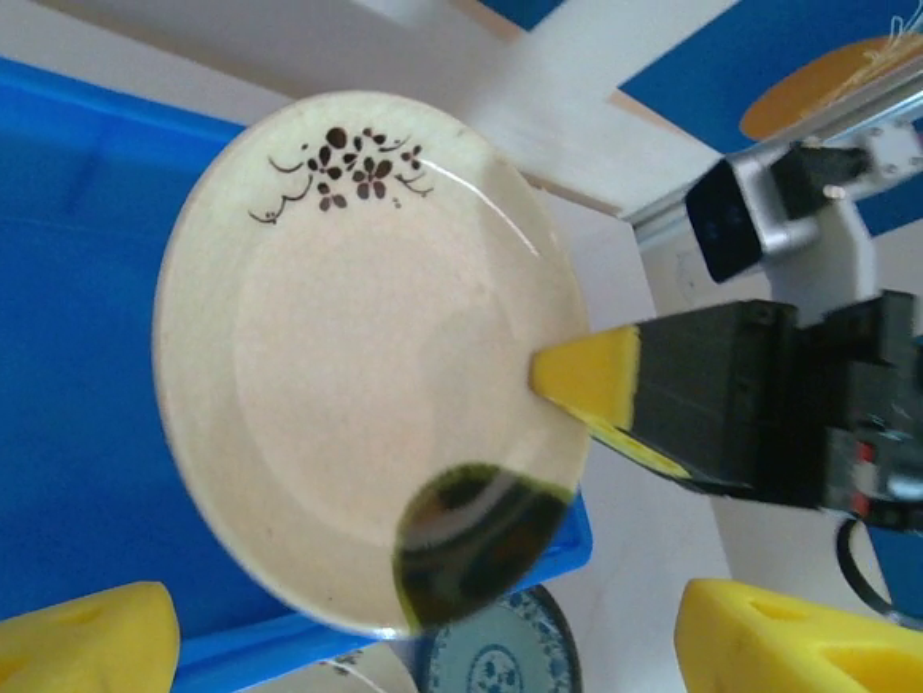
### Which of the two, the saturated blue bin at column 50, row 181 or the cream plate at column 367, row 277, is farther from the gripper's fingertips right now?
saturated blue bin

### In the wrist camera image, does the blue plate at column 501, row 676 need to be moved right or left to be at the saturated blue bin at column 50, row 181?
left

### In the image, which vertical direction moves the gripper toward the blue plate at column 501, row 676?
down

